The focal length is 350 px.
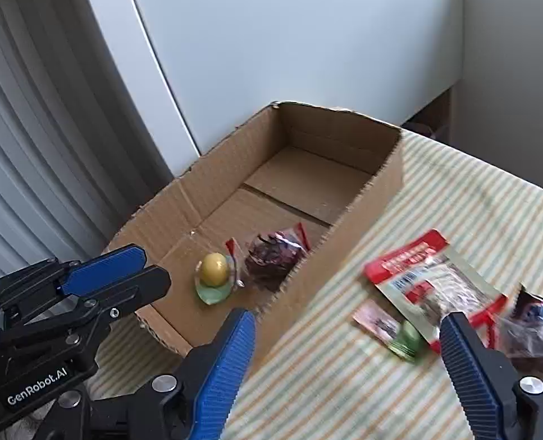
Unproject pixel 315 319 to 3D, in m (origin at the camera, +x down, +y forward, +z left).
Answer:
(0.077, 0.257, -0.032)

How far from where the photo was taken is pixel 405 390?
0.653 ft

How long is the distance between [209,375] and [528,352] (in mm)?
197

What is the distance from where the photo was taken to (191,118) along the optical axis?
348 millimetres

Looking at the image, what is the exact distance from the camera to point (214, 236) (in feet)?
1.13

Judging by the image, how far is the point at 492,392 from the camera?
6.2cm

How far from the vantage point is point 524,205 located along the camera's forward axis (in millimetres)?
259

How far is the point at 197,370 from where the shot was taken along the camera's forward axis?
0.276 ft

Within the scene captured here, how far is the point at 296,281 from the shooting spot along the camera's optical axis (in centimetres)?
22.2

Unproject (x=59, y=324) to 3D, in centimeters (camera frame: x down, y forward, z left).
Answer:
(4.5, 13.2, 10.0)

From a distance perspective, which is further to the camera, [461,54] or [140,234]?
[461,54]

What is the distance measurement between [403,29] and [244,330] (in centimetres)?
55.0

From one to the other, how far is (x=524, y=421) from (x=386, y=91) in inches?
21.98

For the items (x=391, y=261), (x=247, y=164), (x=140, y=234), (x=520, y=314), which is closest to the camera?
(x=520, y=314)

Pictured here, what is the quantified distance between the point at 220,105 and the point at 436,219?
25.2cm

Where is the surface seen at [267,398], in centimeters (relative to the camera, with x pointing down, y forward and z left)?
(12.7, 22.6, 0.8)

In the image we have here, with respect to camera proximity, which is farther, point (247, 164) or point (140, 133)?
point (247, 164)

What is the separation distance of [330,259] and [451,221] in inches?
4.76

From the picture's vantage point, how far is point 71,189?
0.42 m

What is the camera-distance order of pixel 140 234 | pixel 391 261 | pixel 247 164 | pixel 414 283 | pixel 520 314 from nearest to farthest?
pixel 520 314, pixel 414 283, pixel 391 261, pixel 140 234, pixel 247 164

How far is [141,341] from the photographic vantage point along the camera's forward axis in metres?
0.29

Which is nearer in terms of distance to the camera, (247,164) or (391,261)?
(391,261)

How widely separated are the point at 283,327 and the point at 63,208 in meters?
0.36
